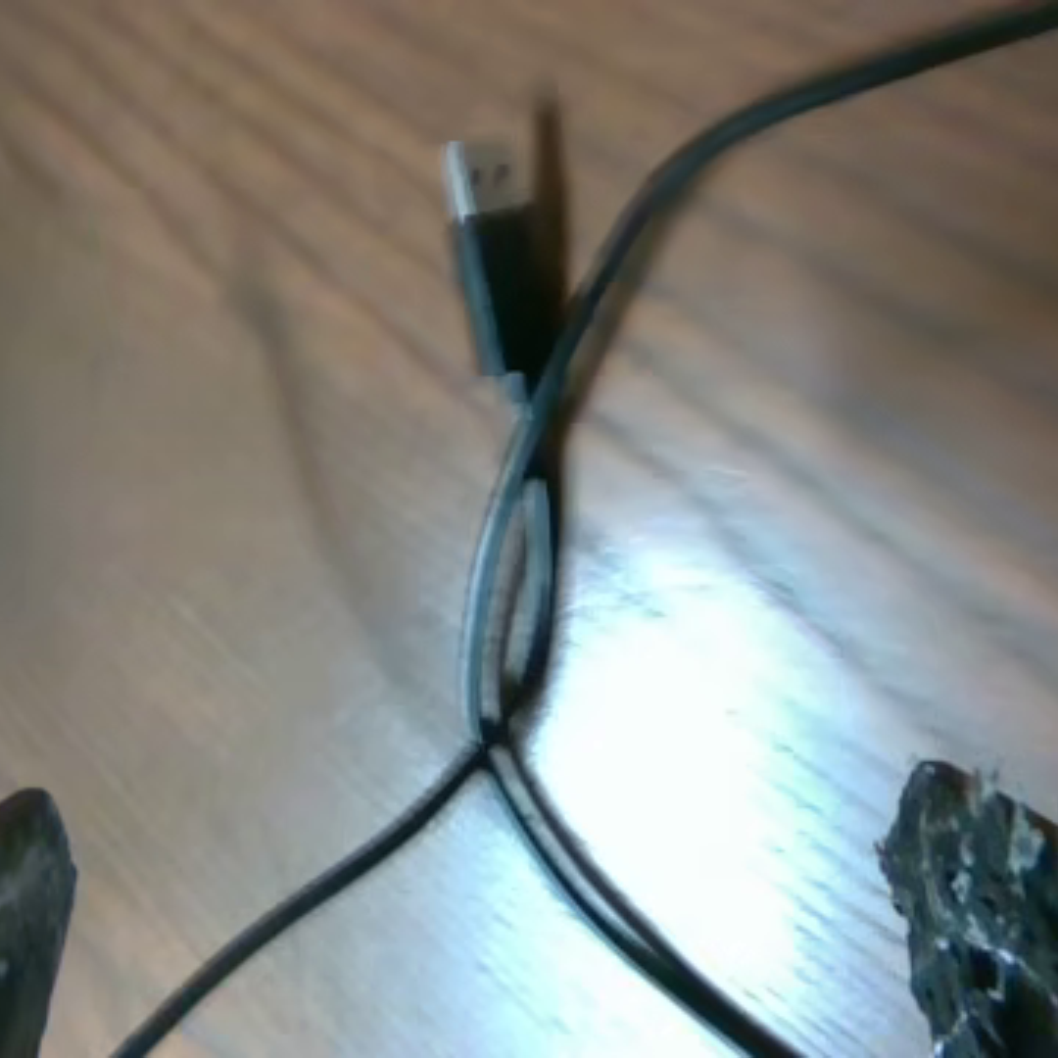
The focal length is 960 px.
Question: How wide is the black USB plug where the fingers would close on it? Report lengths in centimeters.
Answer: 1.5

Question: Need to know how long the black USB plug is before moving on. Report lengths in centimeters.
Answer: 4.6

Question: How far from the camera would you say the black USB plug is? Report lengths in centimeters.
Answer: 17.6

